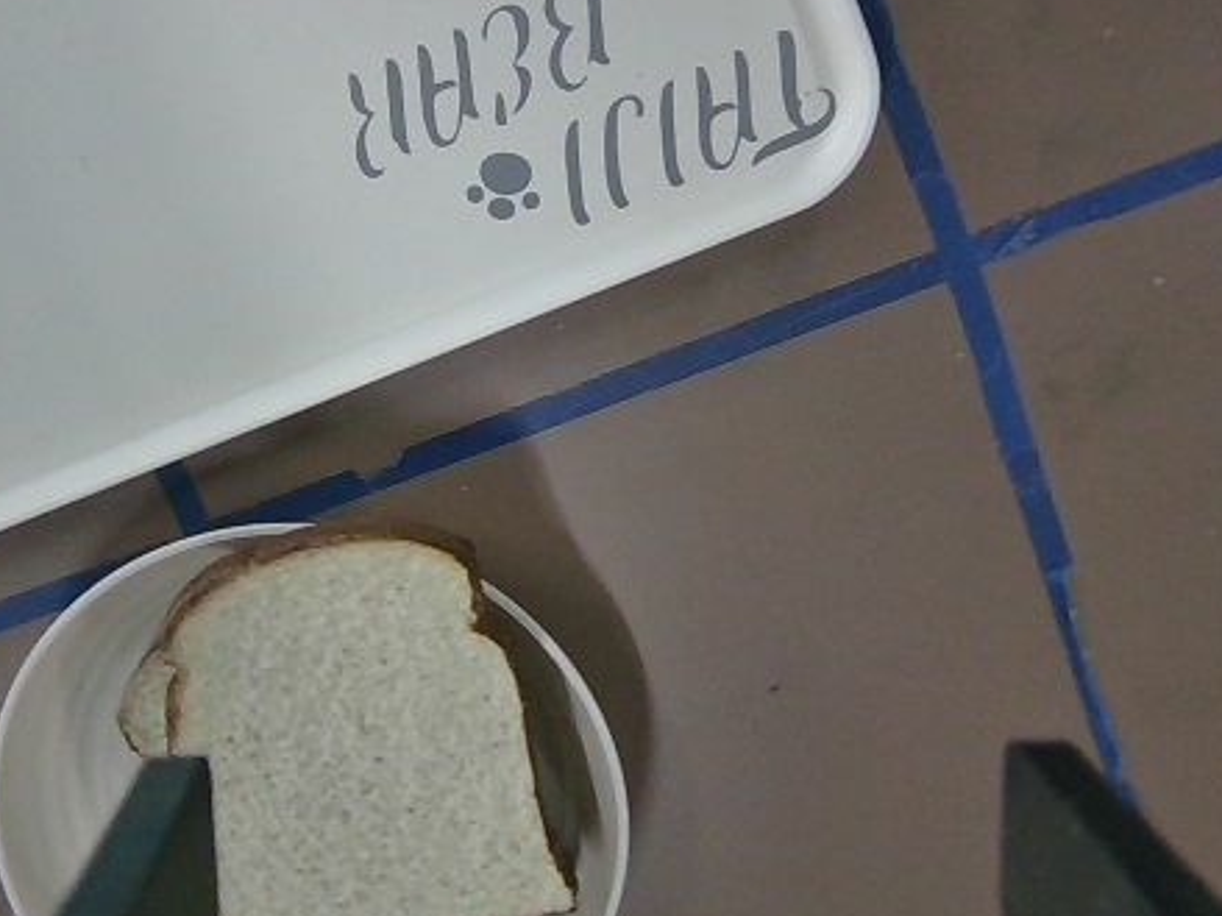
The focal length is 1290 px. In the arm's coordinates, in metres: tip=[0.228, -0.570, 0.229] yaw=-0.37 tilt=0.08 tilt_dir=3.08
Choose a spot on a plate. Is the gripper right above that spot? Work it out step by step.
Plate: pixel (62, 764)
Where the gripper would land: (601, 399)
Error right in the image: about -0.173 m
Error up in the image: about -0.115 m
Image right, in the arm's axes = (cos(yaw), sin(yaw)) = (cos(-0.37), sin(-0.37)) = (0.932, -0.362)
Image up, in the arm's axes = (-sin(yaw), cos(yaw)) = (0.362, 0.932)
Move = error right * image right + error up * image up = -0.173 * (0.932, -0.362) + (-0.115) * (0.362, 0.932) = (-0.203, -0.045) m
Target = tip + move = (0.228, -0.570) + (-0.203, -0.045) = (0.025, -0.615) m
Distance to move = sqrt((-0.203)^2 + (-0.045)^2) = 0.208 m
Lined up (within 0.02 m)? 0.208 >= 0.02, so no
